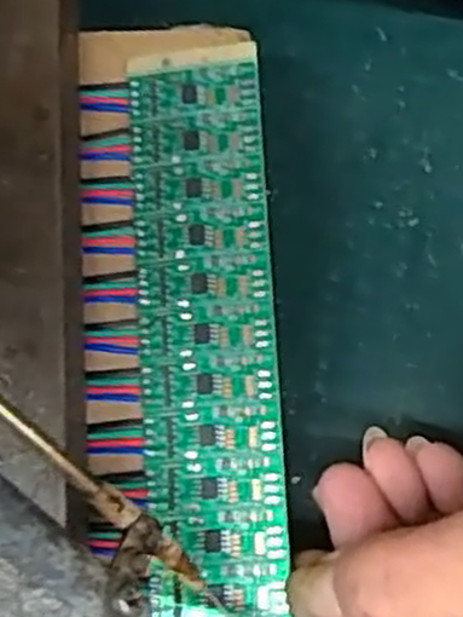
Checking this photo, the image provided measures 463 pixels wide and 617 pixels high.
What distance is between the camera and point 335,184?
26.4cm

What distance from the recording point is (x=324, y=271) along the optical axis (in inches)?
10.22

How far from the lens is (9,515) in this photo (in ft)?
0.534

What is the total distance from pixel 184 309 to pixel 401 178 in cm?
8.0

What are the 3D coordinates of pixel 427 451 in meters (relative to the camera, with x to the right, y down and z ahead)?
(0.046, 0.034, 0.216)

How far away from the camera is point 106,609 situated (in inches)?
6.69

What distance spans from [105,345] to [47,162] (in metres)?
0.044

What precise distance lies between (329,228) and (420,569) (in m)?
0.116

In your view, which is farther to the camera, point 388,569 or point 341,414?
point 341,414

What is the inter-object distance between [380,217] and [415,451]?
7.5 centimetres

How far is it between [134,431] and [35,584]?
6.0 cm

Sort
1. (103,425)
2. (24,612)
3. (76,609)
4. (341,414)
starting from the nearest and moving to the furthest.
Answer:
(76,609) → (24,612) → (103,425) → (341,414)

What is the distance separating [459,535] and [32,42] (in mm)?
148

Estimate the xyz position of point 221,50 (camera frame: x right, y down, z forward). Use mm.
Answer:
(-2, -64, 235)

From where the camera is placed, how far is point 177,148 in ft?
0.761

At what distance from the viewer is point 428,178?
26.2 cm

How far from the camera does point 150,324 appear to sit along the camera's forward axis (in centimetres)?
22.5

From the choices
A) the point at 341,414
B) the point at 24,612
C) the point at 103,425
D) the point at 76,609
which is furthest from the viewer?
the point at 341,414

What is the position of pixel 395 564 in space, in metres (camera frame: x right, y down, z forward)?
(0.032, 0.049, 0.175)

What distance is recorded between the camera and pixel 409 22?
0.893 ft

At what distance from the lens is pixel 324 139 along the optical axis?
0.267 m

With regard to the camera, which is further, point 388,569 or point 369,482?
point 369,482

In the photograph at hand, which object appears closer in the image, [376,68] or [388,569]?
[388,569]
